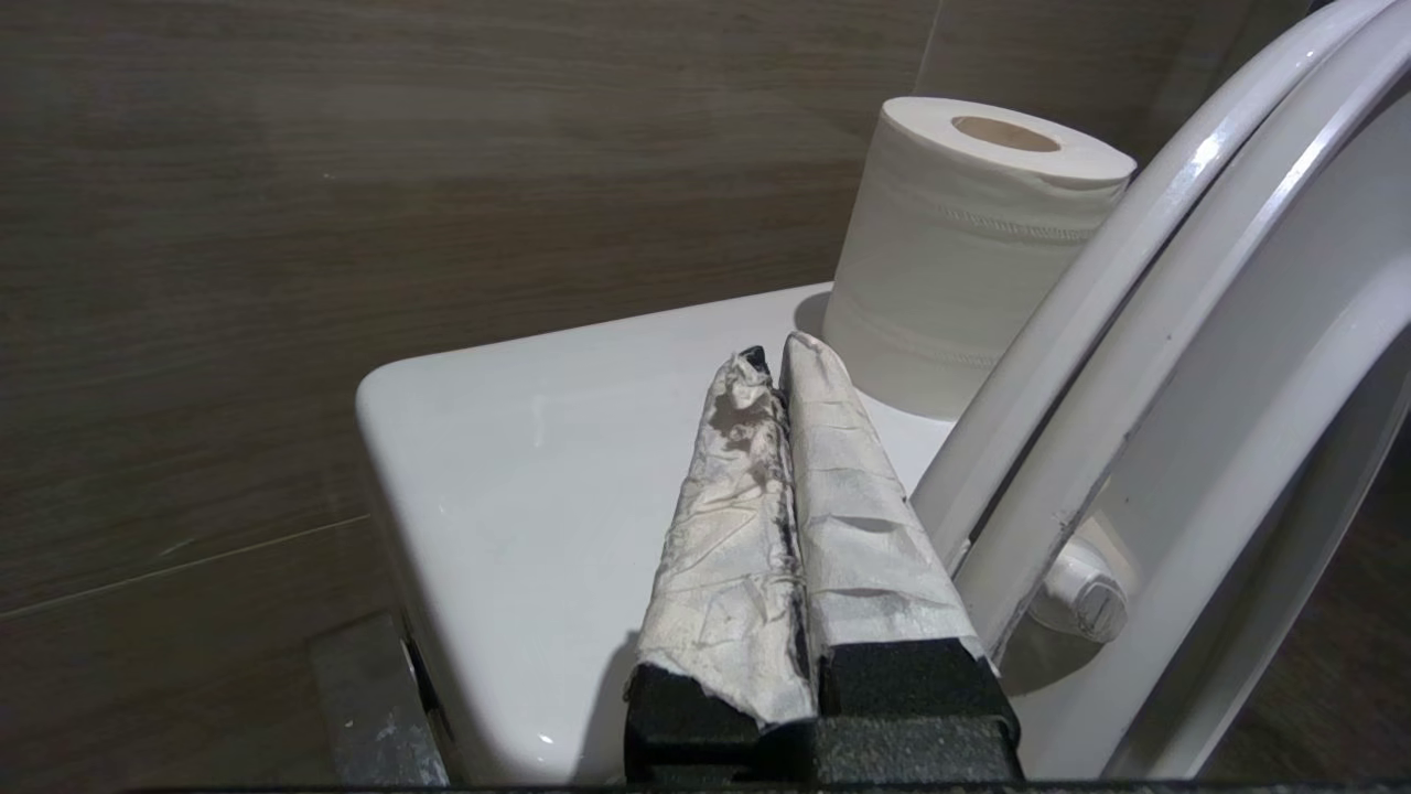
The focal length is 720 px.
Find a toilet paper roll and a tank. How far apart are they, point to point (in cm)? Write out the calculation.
Toilet paper roll: pixel (959, 244), depth ≈ 26.2 cm
Tank: pixel (529, 462), depth ≈ 23.8 cm
Difference across the image ≈ 16.9 cm
Depth difference = 26.2 - 23.8 = 2.4 cm
Total distance = √(difference across the image² + depth difference²) = √(16.9² + 2.4²) = 17.1 cm
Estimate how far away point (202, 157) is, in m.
0.285
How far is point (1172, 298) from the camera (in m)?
0.133
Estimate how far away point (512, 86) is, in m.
0.336
